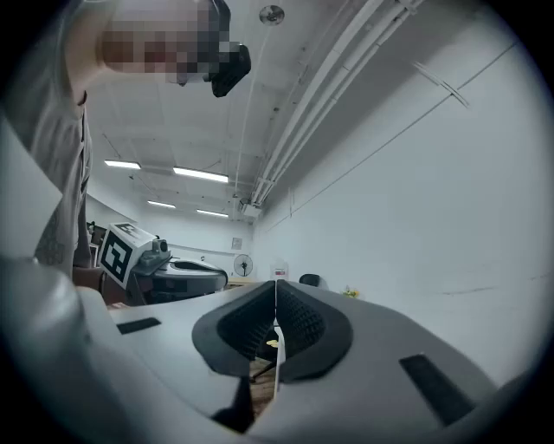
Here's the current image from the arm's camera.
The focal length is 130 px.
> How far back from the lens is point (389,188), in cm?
around 74.3 centimetres
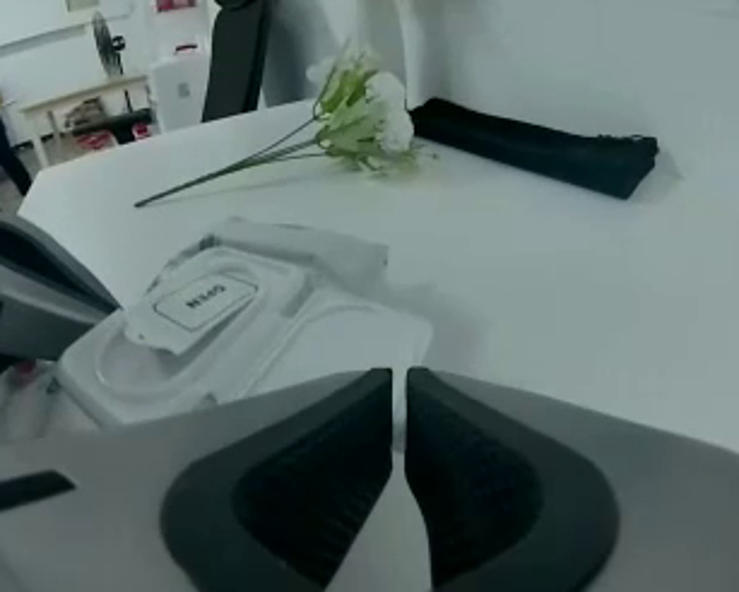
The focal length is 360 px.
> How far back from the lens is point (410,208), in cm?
around 29.7 centimetres
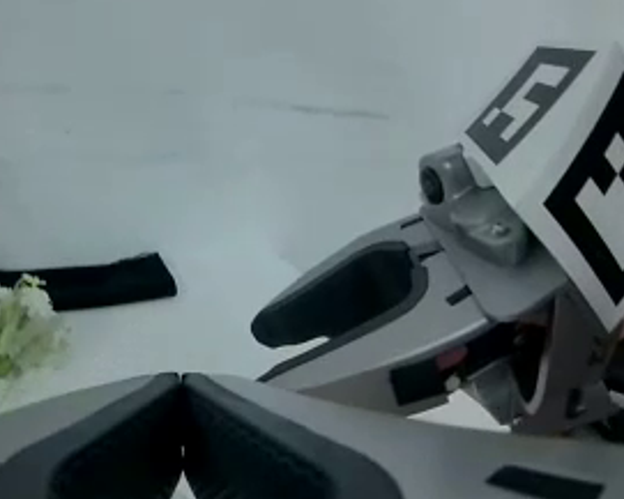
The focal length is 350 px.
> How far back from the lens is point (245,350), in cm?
around 45.5 centimetres
